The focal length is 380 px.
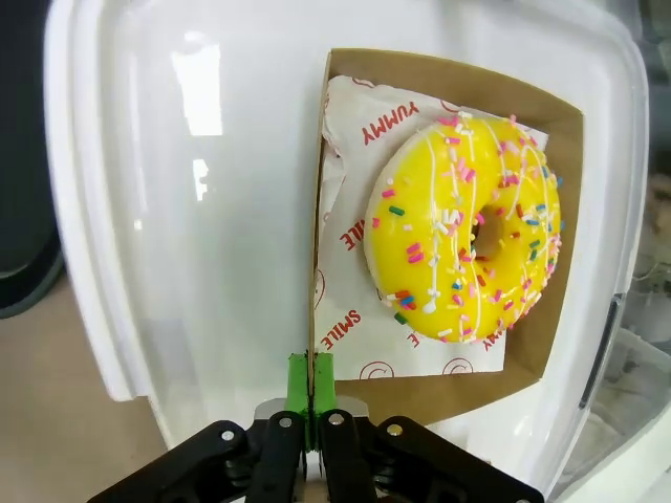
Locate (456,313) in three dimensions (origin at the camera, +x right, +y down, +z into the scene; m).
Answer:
(0.045, 0.018, 0.131)

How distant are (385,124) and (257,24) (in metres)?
0.063

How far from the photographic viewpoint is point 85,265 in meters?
0.135

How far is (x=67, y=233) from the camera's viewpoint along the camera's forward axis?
0.423 feet

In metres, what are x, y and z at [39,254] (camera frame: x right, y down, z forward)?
(-0.133, -0.004, 0.140)

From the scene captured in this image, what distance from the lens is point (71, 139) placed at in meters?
0.122

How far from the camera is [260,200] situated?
0.478ft

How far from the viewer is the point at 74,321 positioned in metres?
0.150

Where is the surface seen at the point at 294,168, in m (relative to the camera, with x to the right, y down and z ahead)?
(-0.013, -0.036, 0.141)

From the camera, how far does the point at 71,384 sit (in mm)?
160

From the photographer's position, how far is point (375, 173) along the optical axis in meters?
0.135

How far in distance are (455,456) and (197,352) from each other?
12.1 cm

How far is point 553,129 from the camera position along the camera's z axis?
5.64 inches

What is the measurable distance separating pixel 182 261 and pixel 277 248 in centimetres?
4.0

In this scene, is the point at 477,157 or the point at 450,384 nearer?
the point at 477,157

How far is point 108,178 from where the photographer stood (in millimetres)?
133

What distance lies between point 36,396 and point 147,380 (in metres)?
0.083

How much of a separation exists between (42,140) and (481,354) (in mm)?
222

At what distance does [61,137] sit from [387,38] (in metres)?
0.135

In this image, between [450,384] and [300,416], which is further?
[450,384]
